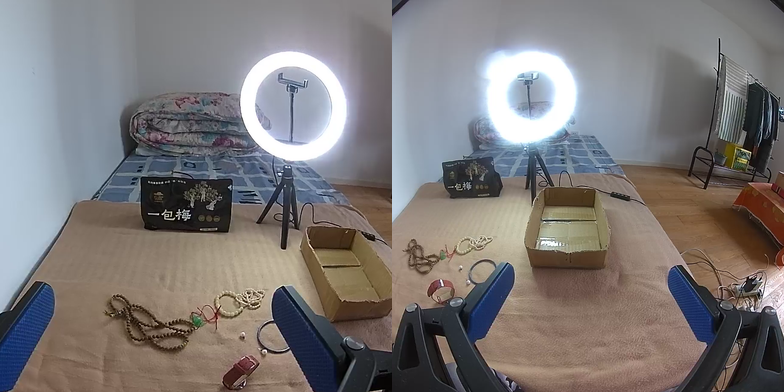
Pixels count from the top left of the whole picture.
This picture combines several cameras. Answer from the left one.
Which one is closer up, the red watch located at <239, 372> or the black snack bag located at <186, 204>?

red watch

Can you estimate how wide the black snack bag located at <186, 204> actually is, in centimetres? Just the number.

14.3

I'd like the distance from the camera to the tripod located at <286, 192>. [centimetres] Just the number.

60.3

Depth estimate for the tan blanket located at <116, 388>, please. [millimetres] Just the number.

315

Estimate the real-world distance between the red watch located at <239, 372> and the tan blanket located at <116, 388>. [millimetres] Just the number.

177

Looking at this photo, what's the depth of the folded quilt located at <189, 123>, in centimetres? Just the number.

129.9

